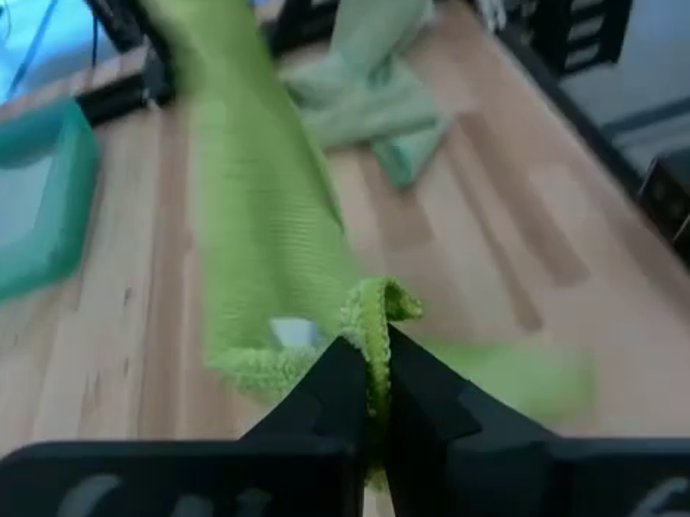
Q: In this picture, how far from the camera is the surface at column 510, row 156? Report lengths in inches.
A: about 16.5 inches
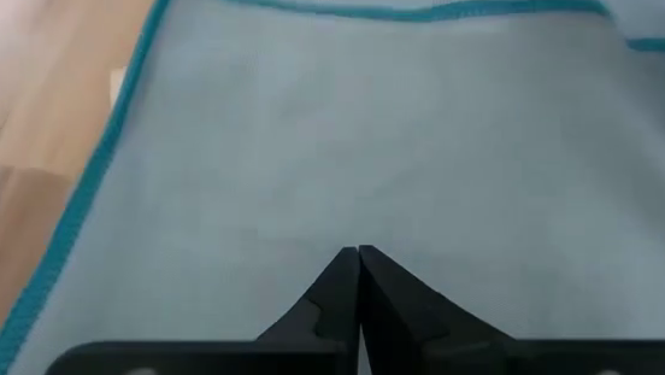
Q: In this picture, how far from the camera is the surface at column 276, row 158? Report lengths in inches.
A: about 5.1 inches
